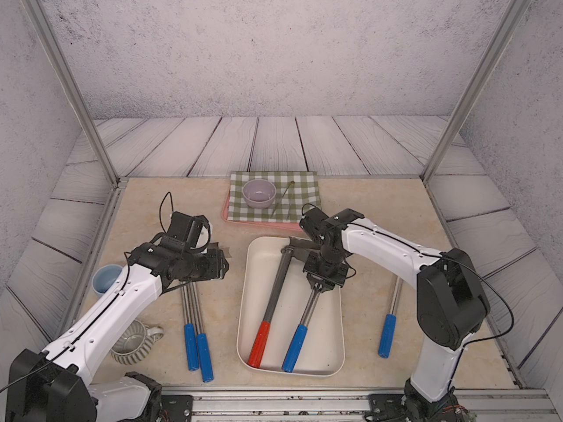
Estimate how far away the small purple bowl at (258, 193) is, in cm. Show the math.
Real size ≈ 11.0 cm
Endpoints: (242, 193), (274, 193)
Size in pixels = 274 - 242 = 32 px
Focal length ≈ 330 px
Distance = focal length · real size / size in pixels = 330 · 11.0 / 32 = 113.4 cm
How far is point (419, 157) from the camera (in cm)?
121.1
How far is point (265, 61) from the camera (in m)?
0.942
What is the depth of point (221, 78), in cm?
98.7
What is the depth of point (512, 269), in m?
0.880
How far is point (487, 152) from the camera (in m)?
0.952
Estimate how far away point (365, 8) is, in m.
0.839
